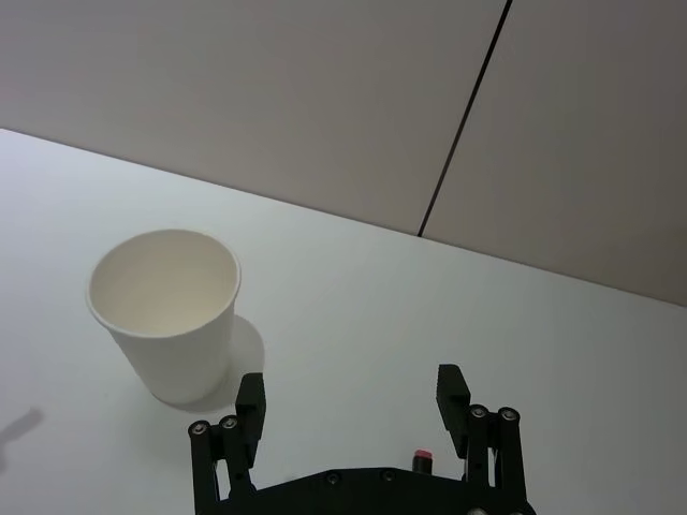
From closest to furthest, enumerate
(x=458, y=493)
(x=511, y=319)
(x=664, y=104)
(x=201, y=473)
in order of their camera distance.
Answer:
(x=458, y=493)
(x=201, y=473)
(x=664, y=104)
(x=511, y=319)

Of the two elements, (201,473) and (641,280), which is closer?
(201,473)

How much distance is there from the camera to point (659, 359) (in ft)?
1.581

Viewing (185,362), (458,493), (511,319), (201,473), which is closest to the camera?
(458,493)

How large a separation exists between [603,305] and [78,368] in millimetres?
582

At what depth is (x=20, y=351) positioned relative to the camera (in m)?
0.364

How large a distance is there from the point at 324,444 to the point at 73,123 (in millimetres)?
500

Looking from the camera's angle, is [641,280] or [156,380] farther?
[641,280]

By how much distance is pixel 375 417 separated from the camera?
0.390m

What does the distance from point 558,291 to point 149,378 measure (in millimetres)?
468

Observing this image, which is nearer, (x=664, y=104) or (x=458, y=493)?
(x=458, y=493)

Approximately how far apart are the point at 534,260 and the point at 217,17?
0.469 m

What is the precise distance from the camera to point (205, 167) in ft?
1.798

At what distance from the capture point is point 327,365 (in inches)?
16.45

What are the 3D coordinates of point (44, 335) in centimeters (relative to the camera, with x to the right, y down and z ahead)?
(-27.3, 7.0, 37.9)

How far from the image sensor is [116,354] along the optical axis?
0.380m

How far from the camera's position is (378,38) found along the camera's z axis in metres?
0.407

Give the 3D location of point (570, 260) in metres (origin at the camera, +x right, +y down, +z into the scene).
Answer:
(0.292, 0.003, 0.544)

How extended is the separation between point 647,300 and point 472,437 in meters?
0.542

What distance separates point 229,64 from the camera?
17.71 inches

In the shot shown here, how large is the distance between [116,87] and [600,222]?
595 mm

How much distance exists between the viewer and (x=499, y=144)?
45.8cm

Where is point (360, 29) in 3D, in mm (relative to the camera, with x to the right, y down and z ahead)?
(14, -220, 404)
